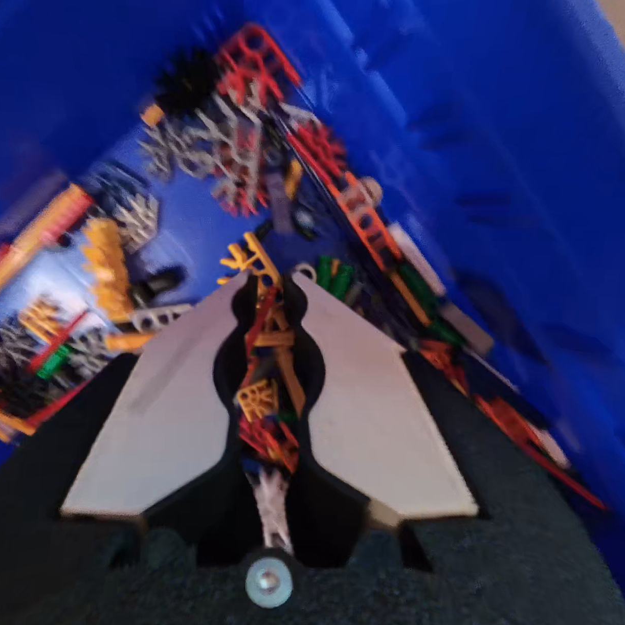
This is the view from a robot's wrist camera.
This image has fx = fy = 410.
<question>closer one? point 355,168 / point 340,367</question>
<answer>point 340,367</answer>
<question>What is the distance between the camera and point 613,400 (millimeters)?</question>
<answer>126 mm</answer>
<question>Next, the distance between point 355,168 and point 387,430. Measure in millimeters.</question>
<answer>106 mm</answer>
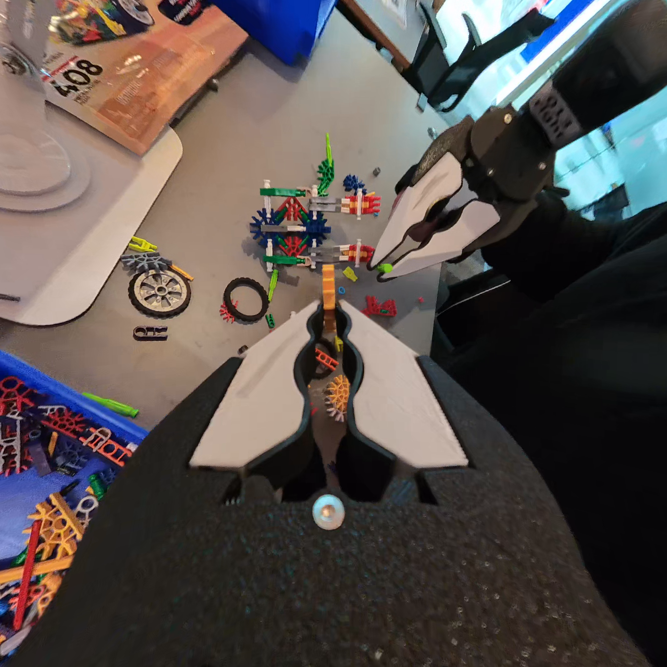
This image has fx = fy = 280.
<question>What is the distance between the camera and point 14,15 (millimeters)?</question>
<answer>189 mm</answer>
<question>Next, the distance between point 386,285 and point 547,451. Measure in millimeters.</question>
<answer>252 mm</answer>
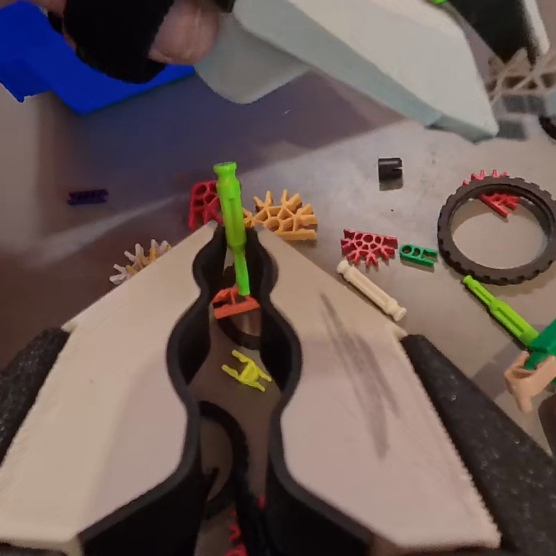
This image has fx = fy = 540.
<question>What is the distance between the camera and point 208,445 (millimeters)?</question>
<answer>208 mm</answer>
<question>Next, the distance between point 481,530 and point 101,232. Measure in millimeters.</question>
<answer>237 mm</answer>
